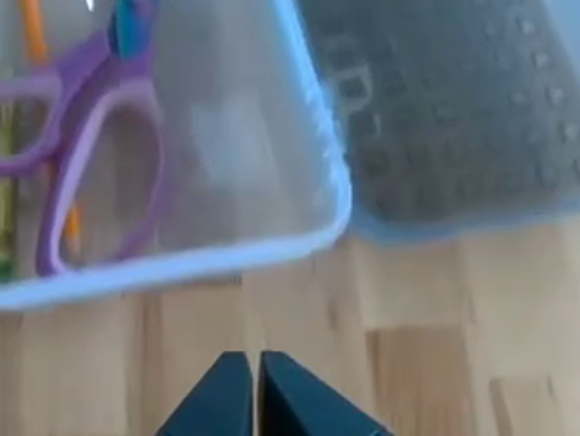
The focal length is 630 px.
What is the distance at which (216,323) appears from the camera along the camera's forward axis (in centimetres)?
22.0

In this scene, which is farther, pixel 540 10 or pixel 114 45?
pixel 540 10

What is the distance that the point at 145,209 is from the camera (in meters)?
0.223

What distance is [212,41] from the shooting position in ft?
0.857

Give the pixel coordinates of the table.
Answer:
[253,382]

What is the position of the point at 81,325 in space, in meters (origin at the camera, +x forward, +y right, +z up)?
(0.207, -0.072, -0.037)

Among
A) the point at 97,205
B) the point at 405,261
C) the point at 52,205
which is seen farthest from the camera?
the point at 405,261

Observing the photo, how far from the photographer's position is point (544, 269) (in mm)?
262

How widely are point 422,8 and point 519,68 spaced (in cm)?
4.8

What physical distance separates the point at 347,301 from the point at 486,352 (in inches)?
2.17

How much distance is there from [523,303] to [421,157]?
6.9 centimetres

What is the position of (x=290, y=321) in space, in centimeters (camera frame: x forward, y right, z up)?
(22.7, -0.1, -3.8)

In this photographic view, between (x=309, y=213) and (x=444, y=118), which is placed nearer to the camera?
(x=309, y=213)

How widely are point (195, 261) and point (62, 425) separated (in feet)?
0.239

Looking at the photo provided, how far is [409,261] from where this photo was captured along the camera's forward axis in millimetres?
249

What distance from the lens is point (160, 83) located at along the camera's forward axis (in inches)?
9.77

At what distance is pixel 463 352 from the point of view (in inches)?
9.45

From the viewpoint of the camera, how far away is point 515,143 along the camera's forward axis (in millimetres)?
275
